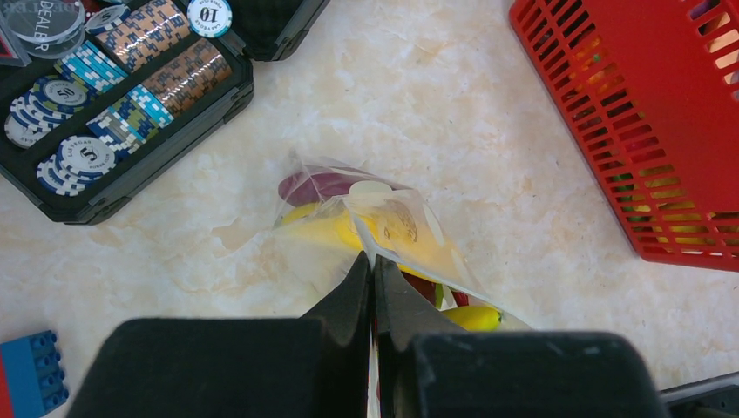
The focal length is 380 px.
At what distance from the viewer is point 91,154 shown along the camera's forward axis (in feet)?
1.016

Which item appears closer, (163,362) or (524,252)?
(163,362)

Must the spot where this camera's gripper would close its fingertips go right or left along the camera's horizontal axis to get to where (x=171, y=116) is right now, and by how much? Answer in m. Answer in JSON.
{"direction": "left", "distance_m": 0.177}

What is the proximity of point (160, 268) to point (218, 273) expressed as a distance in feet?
0.170

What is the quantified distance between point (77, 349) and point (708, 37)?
599 millimetres

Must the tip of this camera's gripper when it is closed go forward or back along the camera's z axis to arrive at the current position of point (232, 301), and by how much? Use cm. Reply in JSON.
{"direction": "forward", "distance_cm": 21.6}

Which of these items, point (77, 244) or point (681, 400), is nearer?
point (77, 244)

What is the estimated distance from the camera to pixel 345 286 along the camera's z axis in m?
0.104

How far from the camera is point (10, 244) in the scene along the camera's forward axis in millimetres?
326

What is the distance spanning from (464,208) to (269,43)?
0.890ft

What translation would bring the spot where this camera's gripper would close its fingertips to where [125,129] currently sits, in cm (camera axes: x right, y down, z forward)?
(-20.3, -8.4, 15.3)

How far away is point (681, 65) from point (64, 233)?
57.9 cm

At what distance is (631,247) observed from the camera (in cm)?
49.9

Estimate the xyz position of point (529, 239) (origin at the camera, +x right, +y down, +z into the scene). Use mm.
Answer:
(189, 38, 461)

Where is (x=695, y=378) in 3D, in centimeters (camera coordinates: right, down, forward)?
(42.5, 22.4, 49.4)

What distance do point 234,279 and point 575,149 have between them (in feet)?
1.481

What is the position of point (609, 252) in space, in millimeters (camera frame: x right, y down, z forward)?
(306, 57, 489)

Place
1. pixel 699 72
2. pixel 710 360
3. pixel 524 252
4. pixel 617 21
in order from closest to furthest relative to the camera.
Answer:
pixel 699 72
pixel 617 21
pixel 524 252
pixel 710 360

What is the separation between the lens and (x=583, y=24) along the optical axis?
0.402m

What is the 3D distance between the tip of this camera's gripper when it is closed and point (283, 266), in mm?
254

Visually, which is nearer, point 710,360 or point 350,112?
point 350,112

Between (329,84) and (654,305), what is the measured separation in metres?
0.506

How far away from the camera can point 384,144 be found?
43.1 cm

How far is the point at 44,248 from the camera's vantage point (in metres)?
0.332

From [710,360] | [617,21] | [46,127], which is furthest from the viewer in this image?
[710,360]

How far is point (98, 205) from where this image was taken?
0.306m

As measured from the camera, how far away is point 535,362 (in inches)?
1.26
